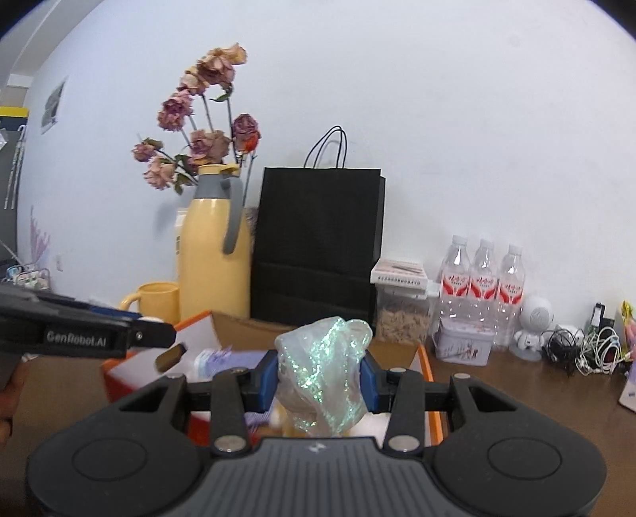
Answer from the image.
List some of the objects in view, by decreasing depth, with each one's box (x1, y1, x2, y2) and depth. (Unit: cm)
1. dried pink flower: [132, 143, 156, 162], 57.9 cm
2. black paper bag: [251, 167, 385, 325], 56.4 cm
3. clear plastic water bottle: [439, 235, 470, 319], 54.6 cm
4. clear plastic water bottle: [467, 239, 498, 328], 52.8 cm
5. dried pink flower: [143, 156, 176, 190], 51.9 cm
6. clear plastic food container: [376, 284, 439, 344], 51.4 cm
7. clear plastic water bottle: [494, 245, 525, 350], 51.3 cm
8. yellow mug: [119, 282, 180, 325], 50.4 cm
9. dried pink flower: [190, 130, 231, 166], 49.1 cm
10. dried pink flower: [232, 114, 261, 154], 48.6 cm
11. white small box: [370, 259, 428, 291], 48.2 cm
12. white small box: [434, 318, 494, 366], 47.9 cm
13. yellow thermos jug: [178, 164, 250, 320], 47.5 cm
14. dried pink flower: [157, 89, 193, 131], 46.4 cm
15. dried pink flower: [178, 66, 209, 95], 46.1 cm
16. dried pink flower: [207, 43, 247, 65], 36.8 cm
17. dried pink flower: [197, 53, 235, 90], 35.8 cm

